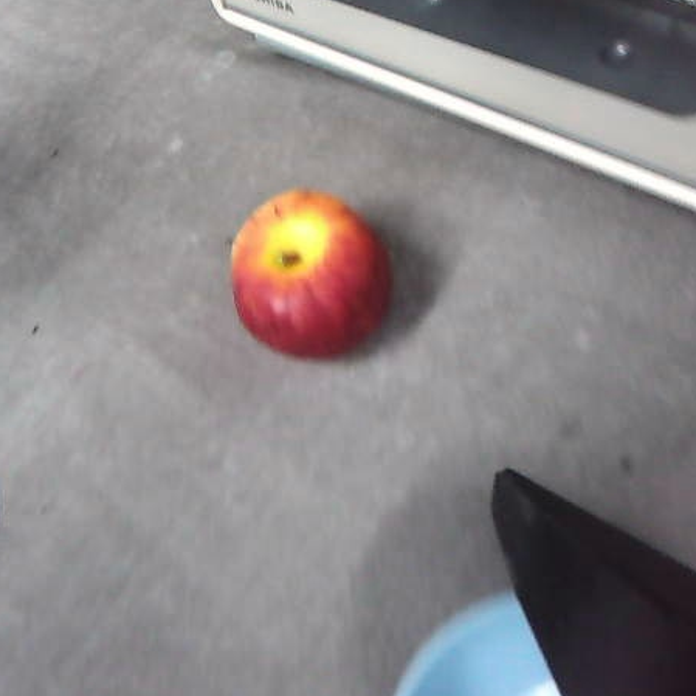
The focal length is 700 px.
**Tell me the width of the apple @ <310, 265> in the real world. A rough figure will do.**
7 cm

**Guess how far the blue bowl @ <482, 658> is from the lens. A rough figure will do.**
25 cm

